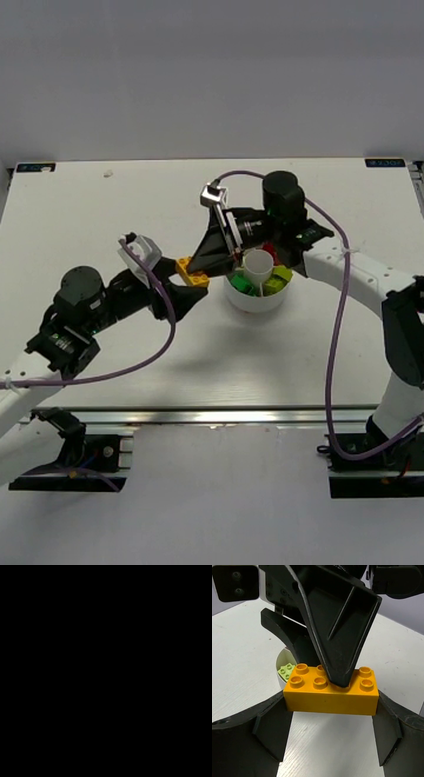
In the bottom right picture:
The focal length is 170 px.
Operator: I want to know the distance between the gripper fingertips and the yellow brick seen at (333, 694). Report lengths in mm. Reply in plain English.
Robot: Roughly 36 mm.
